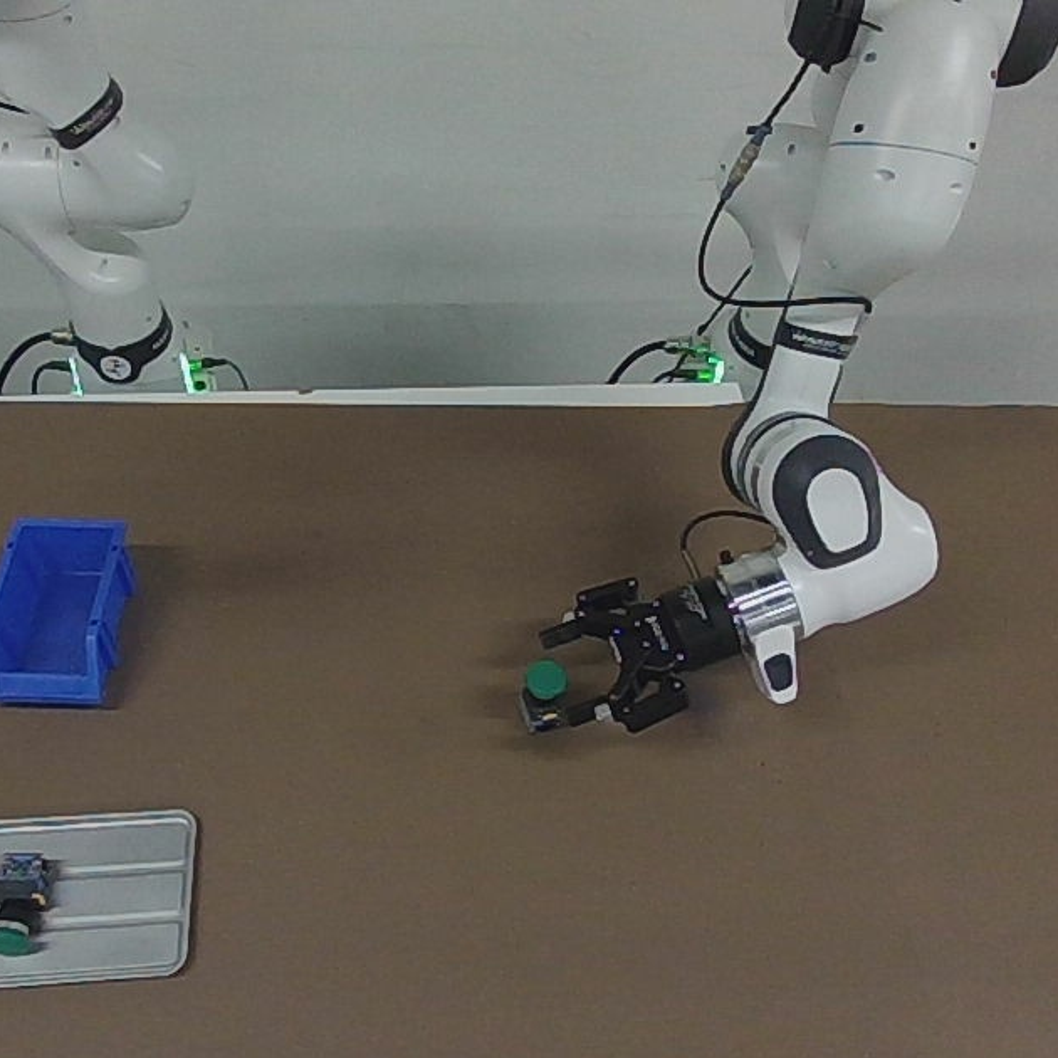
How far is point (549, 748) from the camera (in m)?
0.978
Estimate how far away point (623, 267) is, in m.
1.847
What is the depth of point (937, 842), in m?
0.925
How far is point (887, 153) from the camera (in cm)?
75.1
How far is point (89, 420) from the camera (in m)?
1.218
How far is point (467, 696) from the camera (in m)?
1.012
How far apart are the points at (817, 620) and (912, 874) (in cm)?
24.2
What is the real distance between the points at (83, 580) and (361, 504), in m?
0.306
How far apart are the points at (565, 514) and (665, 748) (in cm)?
29.9
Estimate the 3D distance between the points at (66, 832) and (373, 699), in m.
0.302
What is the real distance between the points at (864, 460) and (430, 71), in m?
1.049
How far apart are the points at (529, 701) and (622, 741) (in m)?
0.098
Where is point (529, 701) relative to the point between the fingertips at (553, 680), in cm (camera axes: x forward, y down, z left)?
3.3, 2.1, 1.9
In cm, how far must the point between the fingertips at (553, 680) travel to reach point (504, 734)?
8.3
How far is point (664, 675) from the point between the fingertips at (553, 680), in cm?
10.2
